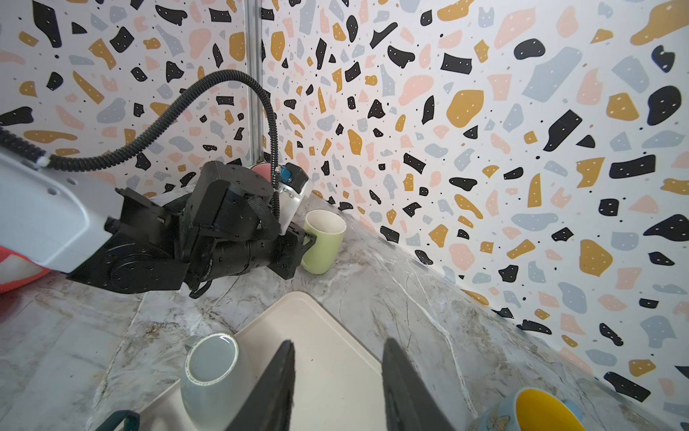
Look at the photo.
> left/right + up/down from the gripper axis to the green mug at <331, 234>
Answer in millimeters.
Move 18 millimeters left and 140 millimeters down.
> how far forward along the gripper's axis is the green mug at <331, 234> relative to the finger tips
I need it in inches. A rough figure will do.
The green mug at <331, 234>: 13 inches.
